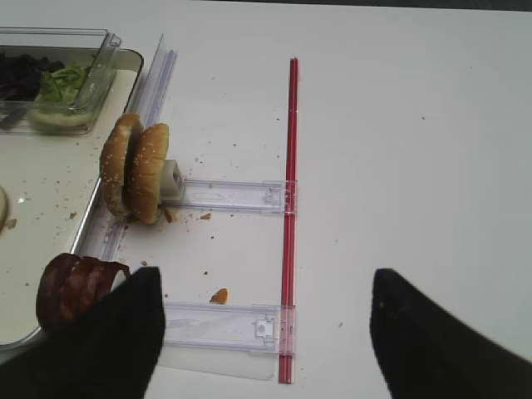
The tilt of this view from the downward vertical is 35°.
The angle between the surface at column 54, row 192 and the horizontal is 0°.
